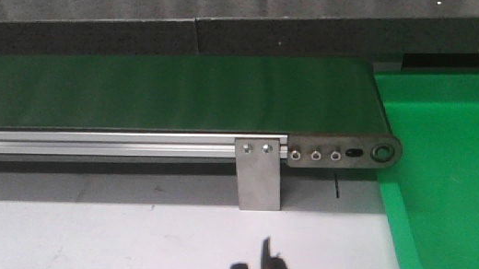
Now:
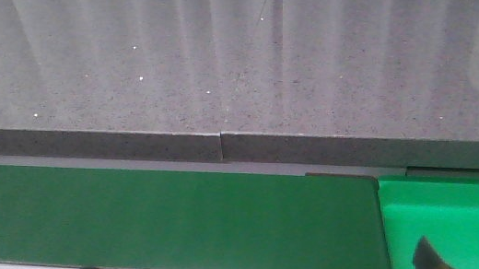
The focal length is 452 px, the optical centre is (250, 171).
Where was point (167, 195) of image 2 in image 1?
[133, 74]
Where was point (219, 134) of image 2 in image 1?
[194, 20]
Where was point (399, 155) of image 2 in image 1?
[394, 39]
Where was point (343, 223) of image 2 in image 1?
[333, 90]
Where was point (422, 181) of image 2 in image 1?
[420, 72]
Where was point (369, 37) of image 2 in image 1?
out of view
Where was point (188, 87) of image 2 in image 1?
out of view
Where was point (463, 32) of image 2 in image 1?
out of view
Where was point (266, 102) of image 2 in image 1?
out of view
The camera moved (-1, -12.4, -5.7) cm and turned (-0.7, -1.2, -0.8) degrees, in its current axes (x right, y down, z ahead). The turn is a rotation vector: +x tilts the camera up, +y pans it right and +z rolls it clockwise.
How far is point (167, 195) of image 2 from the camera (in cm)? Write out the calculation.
In image 1: (133, 74)
Lens distortion: small
With the camera's turn undone = (133, 74) rotated by (0.7, 1.2, 0.8) degrees = (144, 67)
Disparity in y = 67 - 195 = -128 px
Pixels from centre = 67 - 171 = -104 px
Depth = (focal length · move down - pixels from centre · move ahead) / disparity = (452 · (-12.4) - (-104) · (-5.7)) / (-128) = (-5604.8 - 592.8) / (-128) = -6197.6 / (-128) = 48.4 cm
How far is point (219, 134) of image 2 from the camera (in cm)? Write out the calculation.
In image 1: (194, 20)
Lens distortion: small
With the camera's turn undone = (194, 20) rotated by (0.7, 1.2, 0.8) degrees = (206, 13)
Disparity in y = 13 - 134 = -121 px
Pixels from centre = 13 - 171 = -158 px
Depth = (focal length · move down - pixels from centre · move ahead) / disparity = (452 · (-12.4) - (-158) · (-5.7)) / (-121) = (-5604.8 - 900.6) / (-121) = -6505.4 / (-121) = 53.8 cm
